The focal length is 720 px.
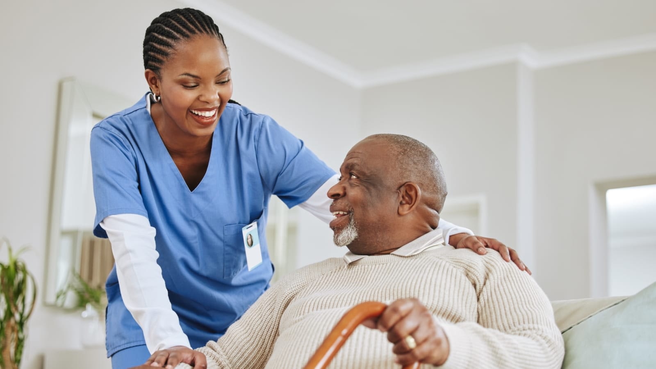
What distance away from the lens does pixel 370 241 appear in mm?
1538

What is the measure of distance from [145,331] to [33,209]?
2180 millimetres

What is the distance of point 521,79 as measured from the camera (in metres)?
5.23

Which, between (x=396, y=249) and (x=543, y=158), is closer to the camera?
(x=396, y=249)

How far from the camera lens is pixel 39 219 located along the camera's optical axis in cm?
333

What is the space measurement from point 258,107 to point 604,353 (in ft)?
12.6

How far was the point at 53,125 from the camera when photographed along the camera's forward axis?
11.2 feet

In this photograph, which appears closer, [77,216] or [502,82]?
[77,216]

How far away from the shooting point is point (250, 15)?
4.78m

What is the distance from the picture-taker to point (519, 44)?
517 cm

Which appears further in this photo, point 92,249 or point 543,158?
point 543,158

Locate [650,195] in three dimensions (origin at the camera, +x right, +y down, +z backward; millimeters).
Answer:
(3117, 105, -6969)

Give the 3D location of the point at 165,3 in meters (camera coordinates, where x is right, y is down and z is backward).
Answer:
(-0.96, -1.06, -4.23)

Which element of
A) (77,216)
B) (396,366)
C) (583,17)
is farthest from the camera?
(583,17)

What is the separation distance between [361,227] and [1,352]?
1.89 m

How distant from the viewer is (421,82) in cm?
569

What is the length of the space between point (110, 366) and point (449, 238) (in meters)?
1.98

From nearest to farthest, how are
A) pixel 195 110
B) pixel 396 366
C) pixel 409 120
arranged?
pixel 396 366, pixel 195 110, pixel 409 120

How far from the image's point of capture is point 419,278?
4.34ft

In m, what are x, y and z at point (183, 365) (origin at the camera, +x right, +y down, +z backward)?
(-0.26, 0.33, -1.31)

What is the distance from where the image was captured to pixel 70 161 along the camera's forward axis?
3.41 metres

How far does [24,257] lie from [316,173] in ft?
6.60

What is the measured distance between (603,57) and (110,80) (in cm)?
342
